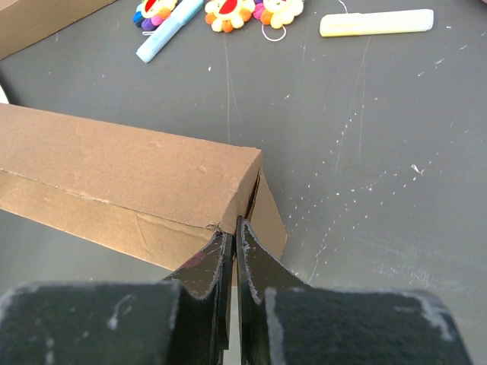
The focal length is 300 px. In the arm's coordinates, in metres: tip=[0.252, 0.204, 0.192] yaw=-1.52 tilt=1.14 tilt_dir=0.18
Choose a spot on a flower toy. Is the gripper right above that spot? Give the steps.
Flower toy: pixel (227, 15)
Where the gripper would land: (280, 243)
Gap right in the picture ≈ -0.059 m
Gap up in the picture ≈ 0.287 m
Picture right, in the arm's axes = (cos(yaw), sin(yaw)) = (cos(-1.52), sin(-1.52)) = (0.051, -0.999)
Picture up, in the arm's axes = (-sin(yaw), cos(yaw)) = (0.999, 0.051)
Move = gap right × picture right + gap up × picture up = -0.059 × (0.051, -0.999) + 0.287 × (0.999, 0.051) = (0.284, 0.074) m
New position = tip + move = (0.252, 0.204) + (0.284, 0.074) = (0.536, 0.278) m
Length of the move = √(0.284² + 0.074²) = 0.293 m
Lined up (within 0.02 m)? 0.293 ≥ 0.02, so no
